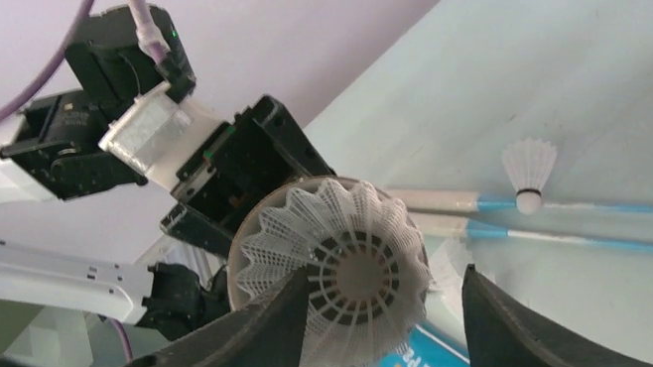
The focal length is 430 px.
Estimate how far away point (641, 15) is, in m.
0.548
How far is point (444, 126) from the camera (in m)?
0.630
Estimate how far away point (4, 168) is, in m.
0.321
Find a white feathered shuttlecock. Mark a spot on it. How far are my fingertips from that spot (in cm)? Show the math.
Where the fingertips would meet: pixel (383, 279), depth ≈ 14.9 cm
White feathered shuttlecock: pixel (529, 156), depth ≈ 47.0 cm
Ahead = object depth - fingertip depth = 47.0 - 14.9 = 32.1 cm
Right of the fingertips ≈ 15.7 cm
Down from the fingertips ≈ -9.9 cm
Distance = √(ahead² + right² + down²) = √(32.1² + 15.7² + (-9.9)²) = 37.1 cm
